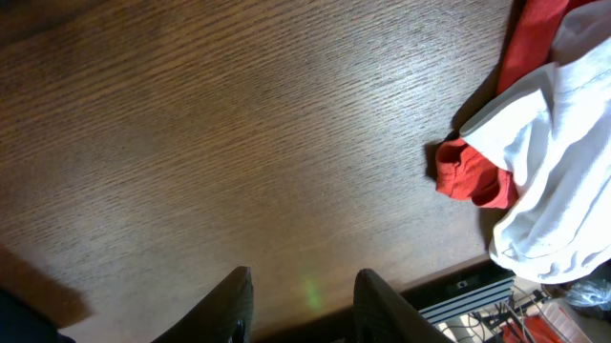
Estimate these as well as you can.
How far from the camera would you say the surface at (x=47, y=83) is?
12.0cm
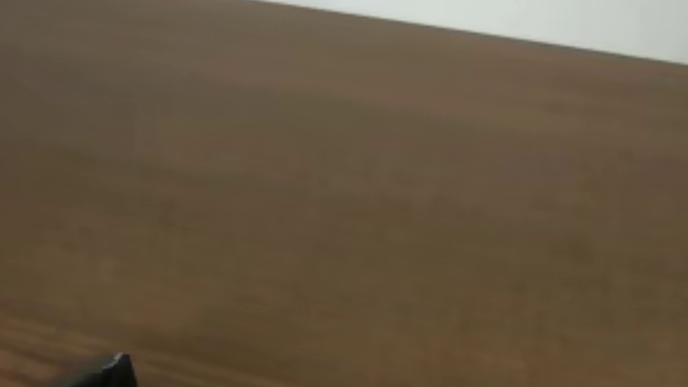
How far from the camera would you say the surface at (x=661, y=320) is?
34.4cm
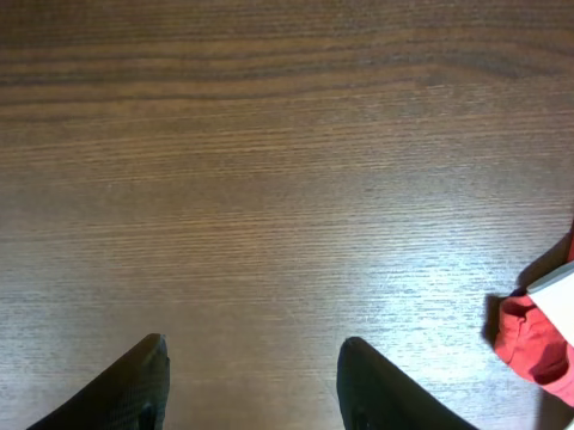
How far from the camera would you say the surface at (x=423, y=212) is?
22.8cm
